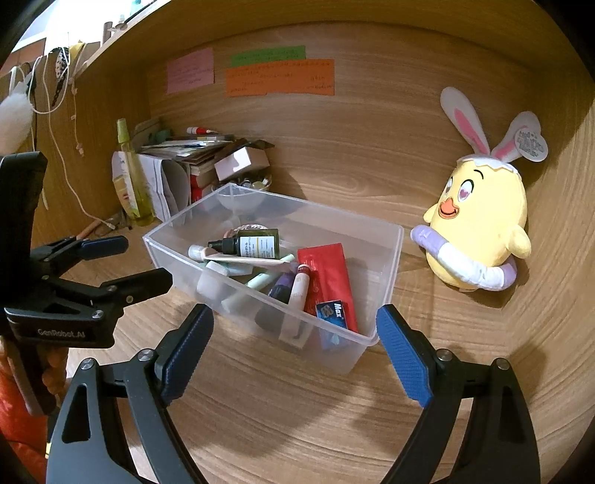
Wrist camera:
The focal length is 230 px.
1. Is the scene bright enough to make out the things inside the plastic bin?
Yes, the scene is lit well enough to see the items in the bin clearly.
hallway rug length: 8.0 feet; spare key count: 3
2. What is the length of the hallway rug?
The hallway rug is 8.0 feet long.
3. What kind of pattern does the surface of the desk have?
Wood grain
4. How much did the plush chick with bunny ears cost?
Can't tell from the photo
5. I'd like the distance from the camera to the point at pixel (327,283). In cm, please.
24.5 centimeters
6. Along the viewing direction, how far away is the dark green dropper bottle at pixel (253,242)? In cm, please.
27.5 centimeters
